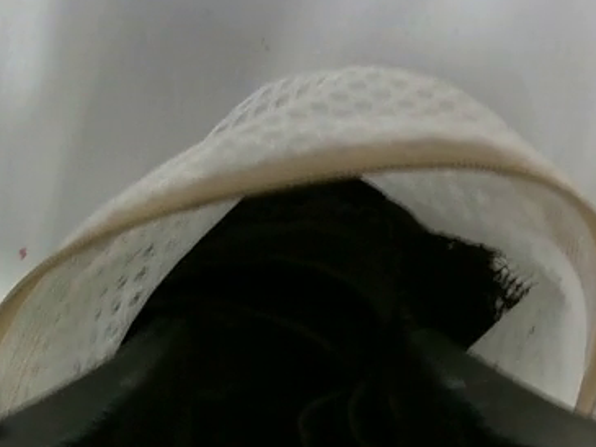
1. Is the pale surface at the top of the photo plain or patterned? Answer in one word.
Plain
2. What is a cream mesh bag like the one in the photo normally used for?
It is normally used to hold and protect delicate items in the washing machine.
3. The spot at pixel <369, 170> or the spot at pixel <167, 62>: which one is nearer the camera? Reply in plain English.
Should be the spot at pixel <369, 170>.
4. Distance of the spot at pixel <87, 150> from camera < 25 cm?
Yes
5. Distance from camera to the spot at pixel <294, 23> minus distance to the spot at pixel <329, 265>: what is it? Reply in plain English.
5.8 cm.
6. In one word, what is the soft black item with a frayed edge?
Fabric
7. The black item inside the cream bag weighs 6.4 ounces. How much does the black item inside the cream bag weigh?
The black item weighs 6.4 ounces.
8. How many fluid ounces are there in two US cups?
There are 16 US fluid ounces in two US cups.
